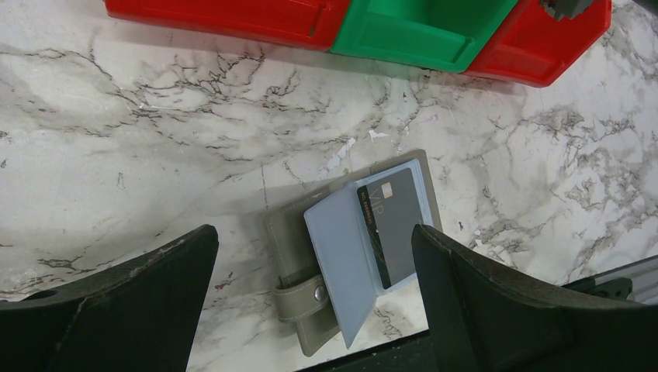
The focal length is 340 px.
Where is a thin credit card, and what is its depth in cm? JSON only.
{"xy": [387, 197], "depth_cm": 25.9}
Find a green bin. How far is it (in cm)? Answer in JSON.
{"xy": [431, 34], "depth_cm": 22.8}
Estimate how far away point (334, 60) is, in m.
0.246
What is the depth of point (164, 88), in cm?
19.4
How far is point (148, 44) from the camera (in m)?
0.189
